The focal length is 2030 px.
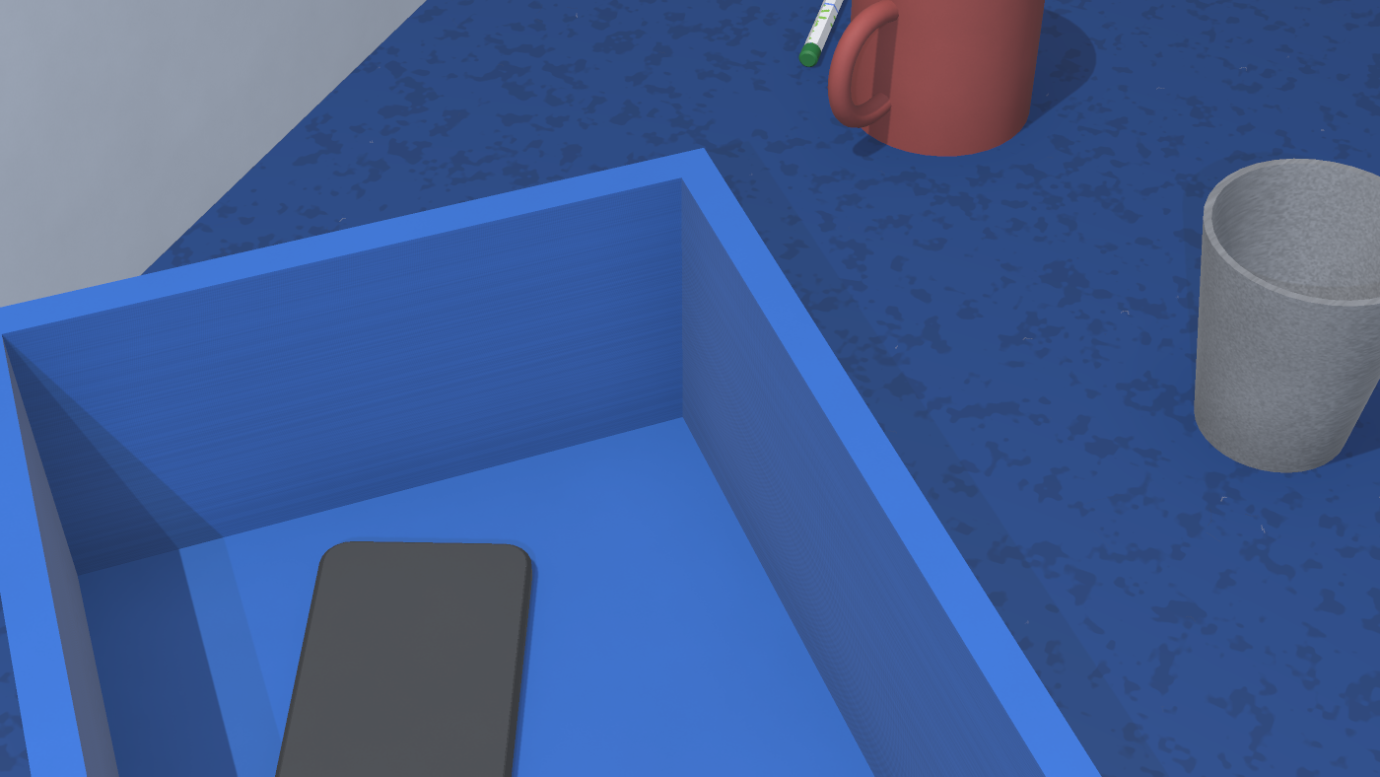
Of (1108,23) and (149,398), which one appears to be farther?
(1108,23)

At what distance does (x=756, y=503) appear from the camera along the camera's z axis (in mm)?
722

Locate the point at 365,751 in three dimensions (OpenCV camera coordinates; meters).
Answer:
(-0.107, 0.119, 0.666)

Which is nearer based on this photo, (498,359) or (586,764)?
(586,764)

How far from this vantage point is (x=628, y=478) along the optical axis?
0.767 metres

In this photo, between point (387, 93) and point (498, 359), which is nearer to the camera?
point (498, 359)

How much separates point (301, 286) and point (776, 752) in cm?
22.3

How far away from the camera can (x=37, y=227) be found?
0.912m

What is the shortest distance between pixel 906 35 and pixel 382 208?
0.789 feet

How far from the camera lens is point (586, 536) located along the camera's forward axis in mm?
746

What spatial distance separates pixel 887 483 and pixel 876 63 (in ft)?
1.136

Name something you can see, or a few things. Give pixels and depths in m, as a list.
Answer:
- cup (1278, 341): 0.720 m

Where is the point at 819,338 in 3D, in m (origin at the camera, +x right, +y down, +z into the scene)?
(0.041, -0.016, 0.650)

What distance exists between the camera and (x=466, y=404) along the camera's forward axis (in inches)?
29.37

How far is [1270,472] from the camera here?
2.538ft

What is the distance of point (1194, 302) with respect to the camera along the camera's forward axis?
845 mm

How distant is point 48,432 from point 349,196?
244 mm

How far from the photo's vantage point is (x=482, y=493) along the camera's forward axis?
2.500ft
